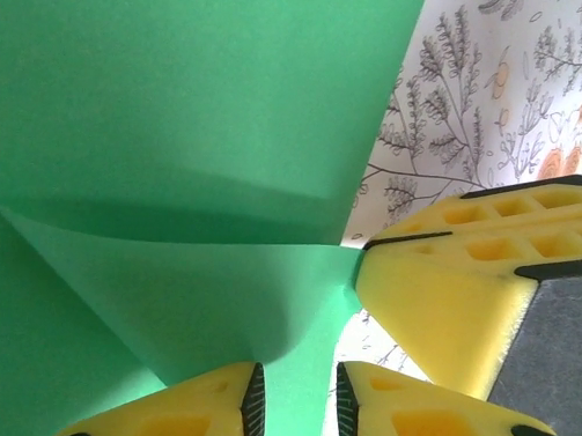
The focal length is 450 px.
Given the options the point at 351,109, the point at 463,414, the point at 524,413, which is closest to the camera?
the point at 463,414

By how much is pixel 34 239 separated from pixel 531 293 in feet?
0.286

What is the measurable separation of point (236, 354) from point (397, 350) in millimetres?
98

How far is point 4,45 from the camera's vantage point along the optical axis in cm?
6.2

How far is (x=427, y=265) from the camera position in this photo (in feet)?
0.319

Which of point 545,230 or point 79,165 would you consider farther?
point 545,230

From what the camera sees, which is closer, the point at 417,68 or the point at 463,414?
the point at 463,414

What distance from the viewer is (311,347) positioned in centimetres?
13.1

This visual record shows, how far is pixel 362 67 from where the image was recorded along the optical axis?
0.115m

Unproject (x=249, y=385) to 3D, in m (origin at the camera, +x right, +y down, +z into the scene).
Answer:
(-0.007, 0.030, 0.081)

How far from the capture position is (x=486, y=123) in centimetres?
17.4

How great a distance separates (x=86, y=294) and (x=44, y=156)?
0.025 meters

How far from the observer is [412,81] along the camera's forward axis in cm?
13.2

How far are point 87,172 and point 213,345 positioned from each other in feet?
0.149

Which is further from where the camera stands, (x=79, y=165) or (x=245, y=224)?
(x=245, y=224)

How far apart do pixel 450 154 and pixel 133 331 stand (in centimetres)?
12.4

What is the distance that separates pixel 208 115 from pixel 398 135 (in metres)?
0.068

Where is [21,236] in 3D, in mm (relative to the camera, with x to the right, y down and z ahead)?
(-43, 3, 71)

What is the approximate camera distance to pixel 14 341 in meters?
0.075

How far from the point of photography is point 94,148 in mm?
74

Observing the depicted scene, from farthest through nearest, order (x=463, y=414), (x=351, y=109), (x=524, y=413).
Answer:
(x=351, y=109) > (x=524, y=413) > (x=463, y=414)

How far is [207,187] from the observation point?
0.093m

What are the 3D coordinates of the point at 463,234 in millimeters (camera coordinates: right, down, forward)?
(41, 4, 108)
